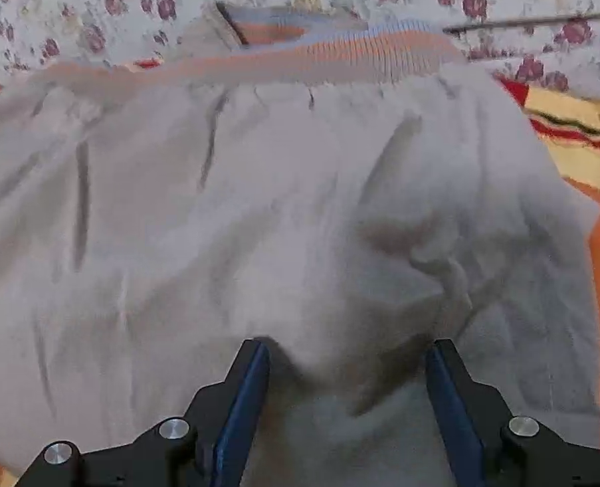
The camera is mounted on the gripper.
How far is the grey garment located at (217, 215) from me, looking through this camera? Roughly 14.9 cm from the viewpoint.
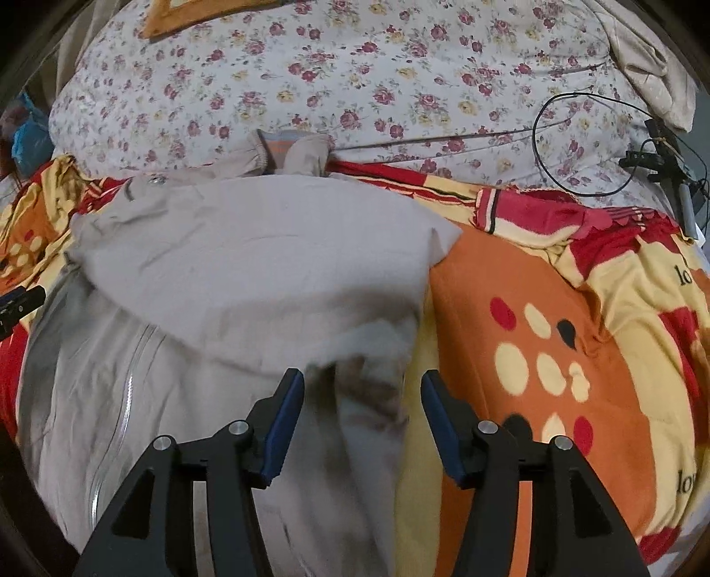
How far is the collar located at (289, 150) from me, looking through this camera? Roughly 26.6 cm from the viewpoint.
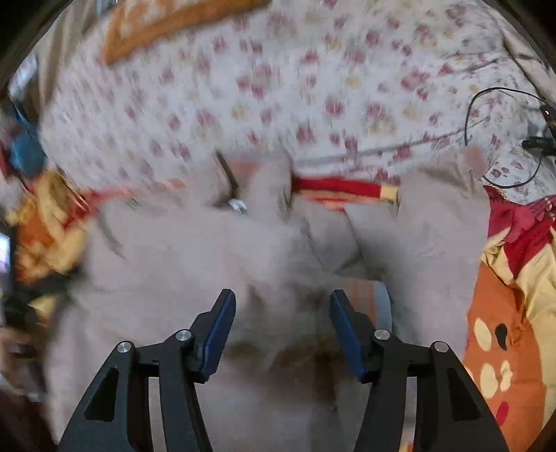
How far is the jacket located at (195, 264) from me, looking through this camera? Roughly 20.1 cm from the viewpoint.
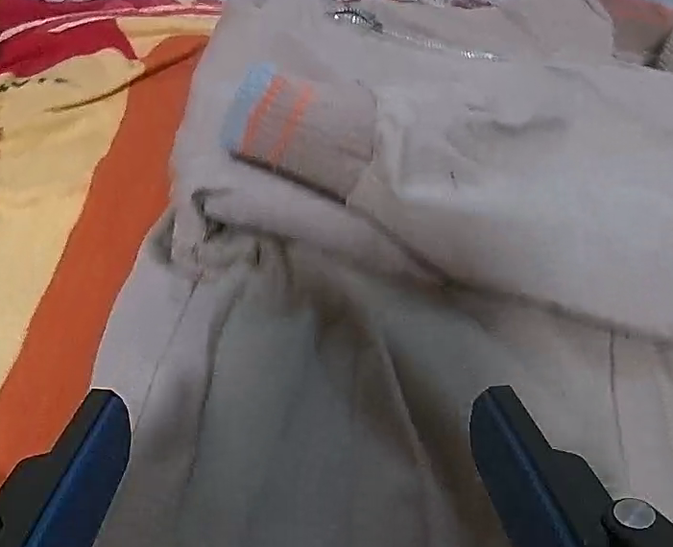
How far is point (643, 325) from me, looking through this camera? Roughly 18.1 cm from the viewpoint.
